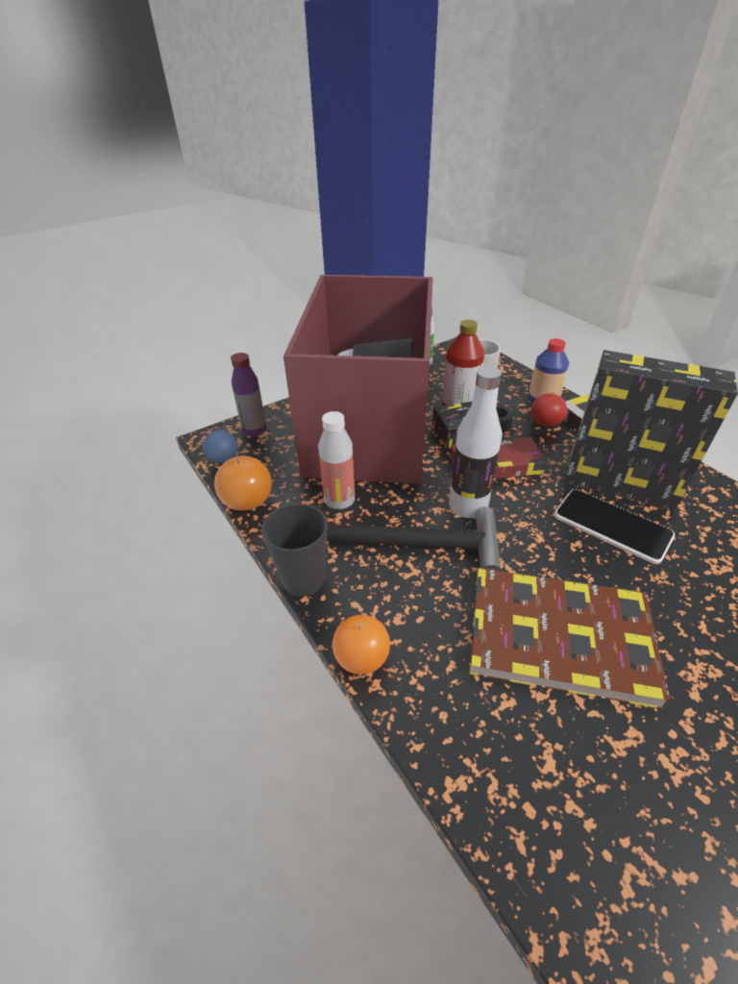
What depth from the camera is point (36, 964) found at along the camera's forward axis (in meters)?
0.909

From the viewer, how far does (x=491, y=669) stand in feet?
1.939

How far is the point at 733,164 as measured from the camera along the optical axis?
99.91 inches

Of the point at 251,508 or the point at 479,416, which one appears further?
the point at 251,508

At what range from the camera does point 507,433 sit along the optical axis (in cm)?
94.3

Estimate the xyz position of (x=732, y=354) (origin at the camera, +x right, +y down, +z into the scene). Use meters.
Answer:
(1.641, -0.622, 2.357)

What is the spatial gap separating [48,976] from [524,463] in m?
1.189

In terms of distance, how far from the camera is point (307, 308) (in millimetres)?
828

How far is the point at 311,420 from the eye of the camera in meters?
0.784

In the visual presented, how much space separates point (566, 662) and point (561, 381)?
0.565 meters

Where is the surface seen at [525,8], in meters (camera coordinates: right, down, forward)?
(0.808, -2.504, 2.703)

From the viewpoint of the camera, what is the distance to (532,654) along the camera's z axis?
59.9cm

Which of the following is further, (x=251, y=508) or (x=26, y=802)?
(x=26, y=802)

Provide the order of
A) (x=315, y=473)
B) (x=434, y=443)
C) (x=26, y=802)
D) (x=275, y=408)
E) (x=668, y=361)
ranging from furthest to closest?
(x=26, y=802), (x=275, y=408), (x=434, y=443), (x=315, y=473), (x=668, y=361)

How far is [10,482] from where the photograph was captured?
1.851 metres

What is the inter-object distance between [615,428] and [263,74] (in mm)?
4460

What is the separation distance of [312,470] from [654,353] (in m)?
2.235
